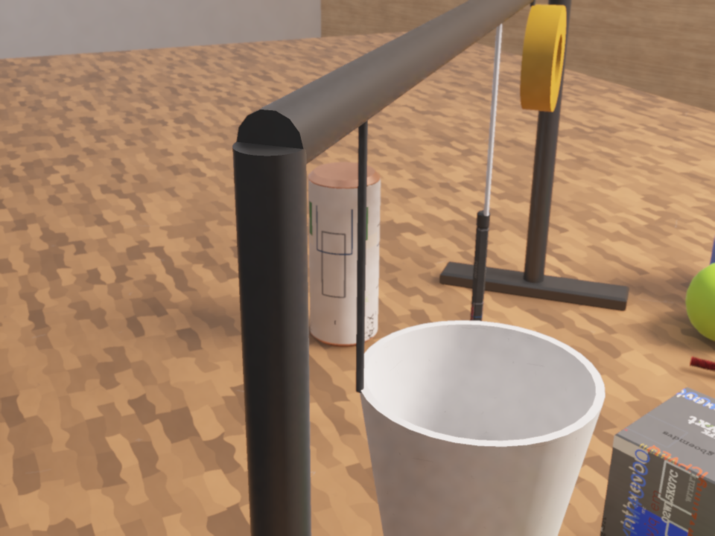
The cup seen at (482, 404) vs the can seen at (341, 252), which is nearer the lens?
cup
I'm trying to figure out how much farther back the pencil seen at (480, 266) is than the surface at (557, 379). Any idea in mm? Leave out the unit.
174
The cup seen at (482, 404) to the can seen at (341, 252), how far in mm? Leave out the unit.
297
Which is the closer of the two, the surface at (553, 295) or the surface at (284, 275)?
surface at (284, 275)
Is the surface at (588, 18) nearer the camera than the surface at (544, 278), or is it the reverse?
surface at (544, 278)
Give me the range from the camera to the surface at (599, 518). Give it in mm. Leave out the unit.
511
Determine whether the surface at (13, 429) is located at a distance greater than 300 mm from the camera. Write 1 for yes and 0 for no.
1
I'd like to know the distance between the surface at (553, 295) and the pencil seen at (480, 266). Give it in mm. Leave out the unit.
261
